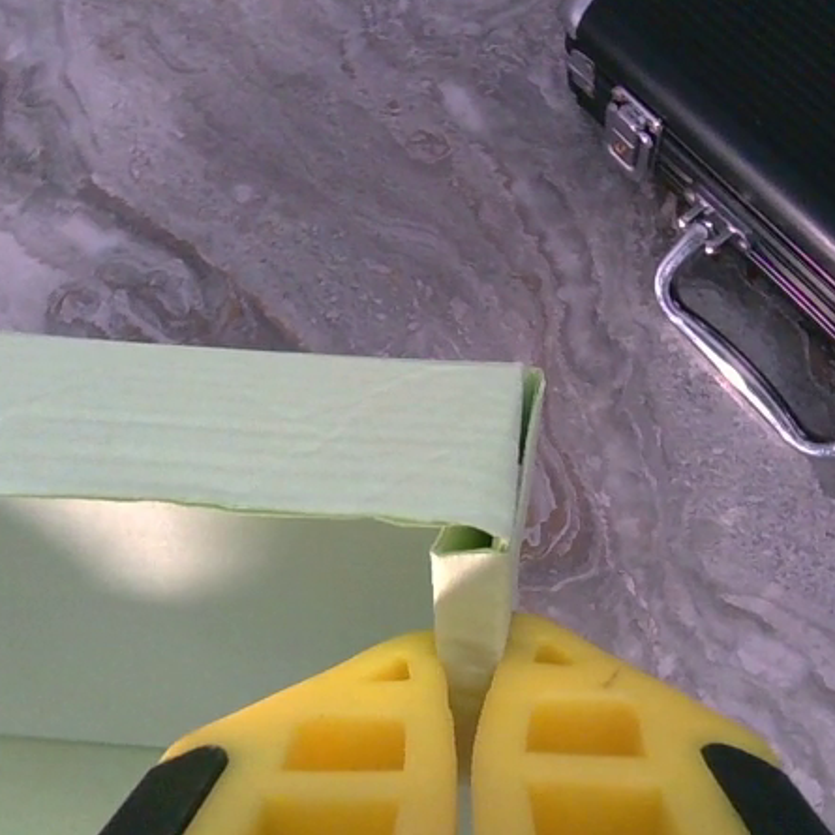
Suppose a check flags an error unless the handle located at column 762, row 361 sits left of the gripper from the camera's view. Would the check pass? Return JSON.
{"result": "no"}
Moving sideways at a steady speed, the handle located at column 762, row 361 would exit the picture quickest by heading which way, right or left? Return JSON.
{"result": "right"}
